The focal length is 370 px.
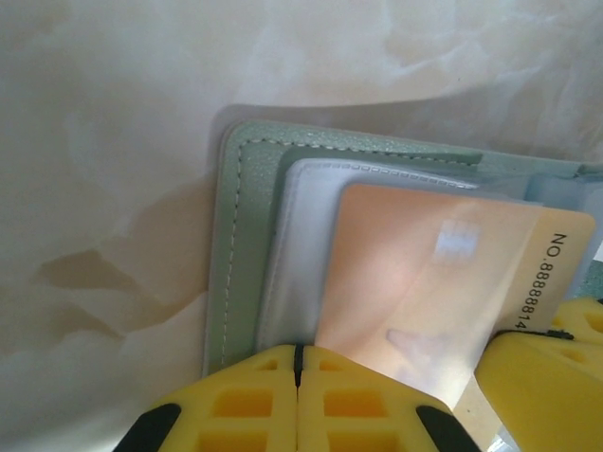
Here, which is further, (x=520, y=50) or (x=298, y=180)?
(x=520, y=50)

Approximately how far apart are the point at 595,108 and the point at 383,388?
13.3 cm

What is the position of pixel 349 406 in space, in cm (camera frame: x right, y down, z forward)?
(0.9, 3.5, 7.1)

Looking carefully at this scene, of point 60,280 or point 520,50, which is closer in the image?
point 60,280

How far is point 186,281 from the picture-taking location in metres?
0.07

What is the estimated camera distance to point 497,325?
95mm

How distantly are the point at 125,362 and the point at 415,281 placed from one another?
0.211ft

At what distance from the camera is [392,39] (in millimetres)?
76

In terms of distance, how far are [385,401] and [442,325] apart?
1.34 inches

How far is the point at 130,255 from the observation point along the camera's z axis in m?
0.07

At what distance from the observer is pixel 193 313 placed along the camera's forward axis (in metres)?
0.08

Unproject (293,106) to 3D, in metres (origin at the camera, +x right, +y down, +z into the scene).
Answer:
(-0.002, -0.022, 0.070)

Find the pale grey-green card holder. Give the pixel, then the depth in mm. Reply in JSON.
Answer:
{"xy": [240, 245], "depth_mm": 74}

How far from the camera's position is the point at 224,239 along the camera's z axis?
0.07 m

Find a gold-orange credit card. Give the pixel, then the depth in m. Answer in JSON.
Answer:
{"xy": [425, 274], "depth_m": 0.085}

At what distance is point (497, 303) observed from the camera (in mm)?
92

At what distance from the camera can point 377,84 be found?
0.258ft

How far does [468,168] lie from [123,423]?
3.71 inches

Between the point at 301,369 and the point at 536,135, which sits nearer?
the point at 301,369
